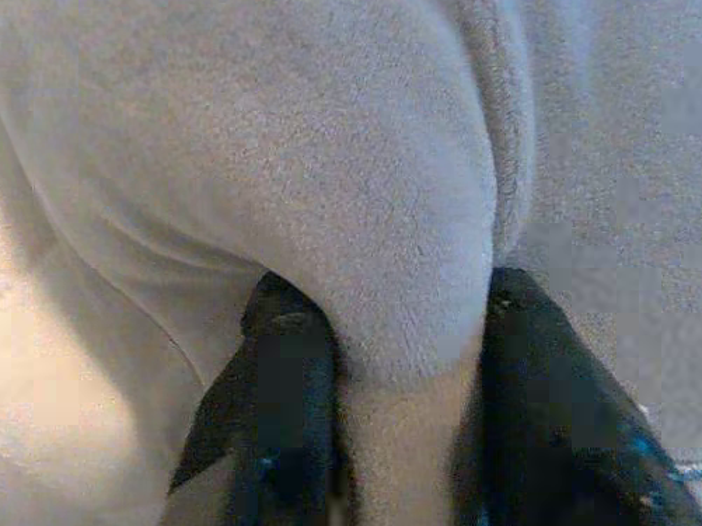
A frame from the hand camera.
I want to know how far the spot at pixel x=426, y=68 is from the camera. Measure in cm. 6.9 centimeters
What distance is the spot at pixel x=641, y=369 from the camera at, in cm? 8.9 centimeters
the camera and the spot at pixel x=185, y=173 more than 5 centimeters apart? yes
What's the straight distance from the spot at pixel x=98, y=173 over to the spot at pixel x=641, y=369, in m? 0.090 meters
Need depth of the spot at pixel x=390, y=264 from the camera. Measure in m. 0.069 meters
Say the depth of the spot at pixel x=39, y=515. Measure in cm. 11.4 centimeters
